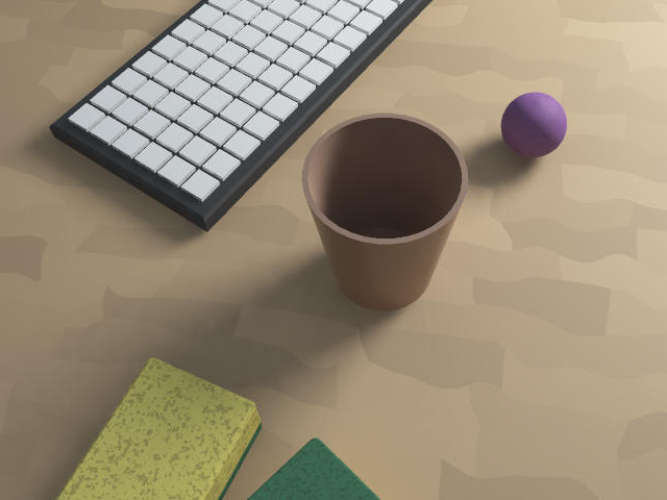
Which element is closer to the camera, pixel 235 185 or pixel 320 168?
pixel 320 168

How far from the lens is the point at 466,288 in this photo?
0.448 meters

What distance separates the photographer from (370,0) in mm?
561

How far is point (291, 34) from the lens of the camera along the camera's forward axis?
54.1cm

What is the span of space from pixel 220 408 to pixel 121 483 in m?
0.055

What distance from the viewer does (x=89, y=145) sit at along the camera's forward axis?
19.62 inches

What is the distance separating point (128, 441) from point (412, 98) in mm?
284

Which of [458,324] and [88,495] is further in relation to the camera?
[458,324]

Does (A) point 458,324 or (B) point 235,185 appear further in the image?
(B) point 235,185

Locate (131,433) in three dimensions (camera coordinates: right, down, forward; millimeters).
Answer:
(-95, 87, 379)

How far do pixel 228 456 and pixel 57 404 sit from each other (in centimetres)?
10.7

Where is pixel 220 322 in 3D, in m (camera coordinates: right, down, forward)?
(-0.062, 0.040, 0.443)

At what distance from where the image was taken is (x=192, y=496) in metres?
0.362

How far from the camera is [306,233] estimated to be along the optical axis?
473mm

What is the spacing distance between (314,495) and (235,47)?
1.017 feet

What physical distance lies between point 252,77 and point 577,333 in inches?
10.31

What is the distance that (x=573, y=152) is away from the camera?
49.8 cm

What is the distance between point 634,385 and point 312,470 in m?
0.177

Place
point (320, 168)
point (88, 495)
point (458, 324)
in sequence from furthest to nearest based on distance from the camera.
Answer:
point (458, 324), point (320, 168), point (88, 495)

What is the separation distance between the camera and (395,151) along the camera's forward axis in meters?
0.422

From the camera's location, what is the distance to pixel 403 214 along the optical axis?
0.455 m

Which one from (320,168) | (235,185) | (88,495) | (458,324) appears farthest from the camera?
(235,185)

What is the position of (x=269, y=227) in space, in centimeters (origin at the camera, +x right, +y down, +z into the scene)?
(-3.8, -1.3, 47.6)
